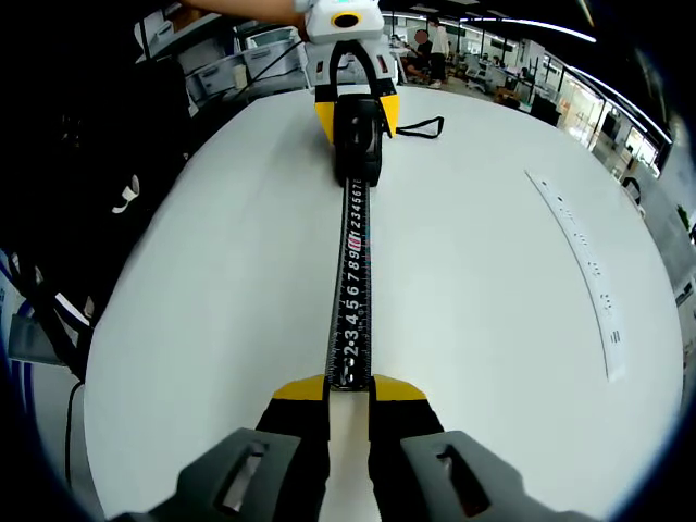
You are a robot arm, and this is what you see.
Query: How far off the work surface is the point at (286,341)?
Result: 0.0 centimetres
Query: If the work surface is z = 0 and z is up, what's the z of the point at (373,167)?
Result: 2.6 centimetres
